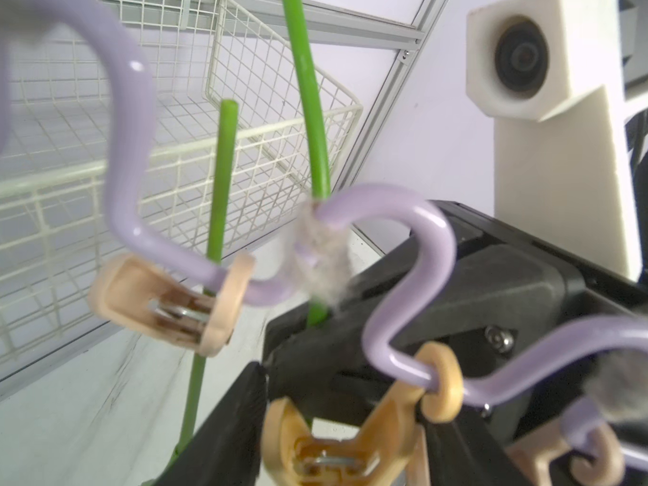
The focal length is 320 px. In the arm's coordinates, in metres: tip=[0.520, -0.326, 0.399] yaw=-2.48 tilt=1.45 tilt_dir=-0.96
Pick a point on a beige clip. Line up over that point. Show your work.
Beige clip: at (365, 460)
Where the gripper would land: (347, 379)
Offset right in the picture ≈ 0.003 m
Offset up in the picture ≈ -0.020 m
Picture right, in the arm's axes = (cos(yaw), sin(yaw)) = (cos(-2.48), sin(-2.48)) = (-0.789, -0.614)
Picture up, in the arm's axes = (-sin(yaw), cos(yaw)) = (0.614, -0.789)
Move = offset right * picture right + offset up * picture up = 0.003 * (-0.789, -0.614) + (-0.020) * (0.614, -0.789) = (-0.015, 0.014) m
Target = tip + move = (0.520, -0.326) + (-0.015, 0.014) = (0.505, -0.312) m
Length of the move = sqrt((-0.015)^2 + 0.014^2) = 0.021 m
Lined up before moving (within 0.02 m)? 0.021 >= 0.02, so no
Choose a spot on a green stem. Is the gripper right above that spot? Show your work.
Green stem: at (317, 315)
Where the gripper would land: (347, 379)
Offset right in the picture ≈ -0.016 m
Offset up in the picture ≈ 0.004 m
Picture right, in the arm's axes = (cos(yaw), sin(yaw)) = (cos(-2.48), sin(-2.48)) = (-0.789, -0.614)
Picture up, in the arm's axes = (-sin(yaw), cos(yaw)) = (0.614, -0.789)
Move = offset right * picture right + offset up * picture up = -0.016 * (-0.789, -0.614) + 0.004 * (0.614, -0.789) = (0.015, 0.007) m
Target = tip + move = (0.520, -0.326) + (0.015, 0.007) = (0.535, -0.319) m
Length of the move = sqrt(0.015^2 + 0.007^2) = 0.017 m
Lined up (within 0.02 m)? 0.017 < 0.02, so yes
